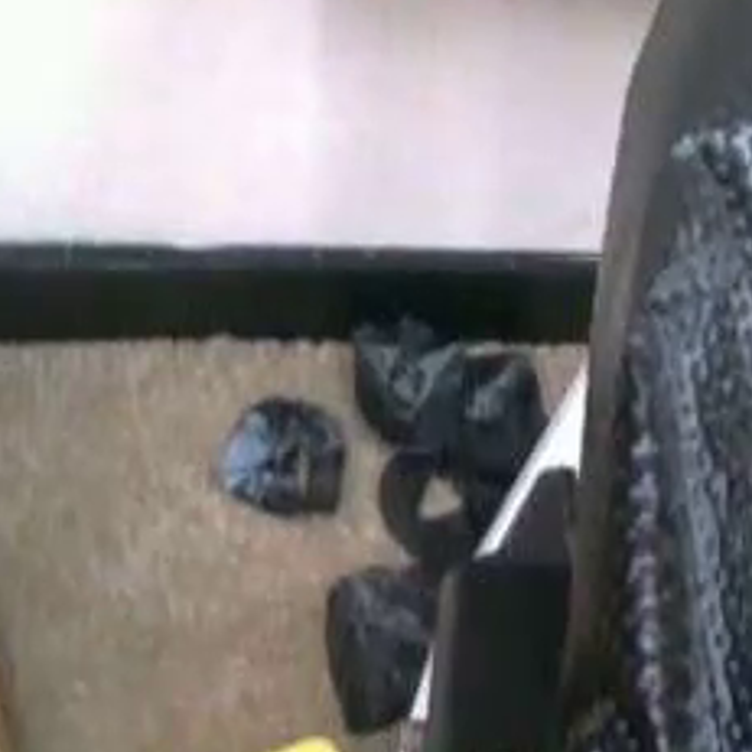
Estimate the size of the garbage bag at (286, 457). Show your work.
Real size ≈ 6.2 cm
Endpoints: (222, 457), (343, 457)
Apparent size = 343 − 222 = 121 px
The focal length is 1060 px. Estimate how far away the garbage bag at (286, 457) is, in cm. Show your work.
Distance from the camera = focal length × real size ÷ apparent size = 1060 × 6.2 ÷ 121 = 54.3 cm
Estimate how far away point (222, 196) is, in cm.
51.2
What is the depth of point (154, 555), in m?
0.515
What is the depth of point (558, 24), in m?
0.484
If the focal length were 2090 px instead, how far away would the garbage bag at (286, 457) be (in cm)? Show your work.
Distance from the camera = focal length × real size ÷ apparent size = 2090 × 6.2 ÷ 121 = 107.1 cm
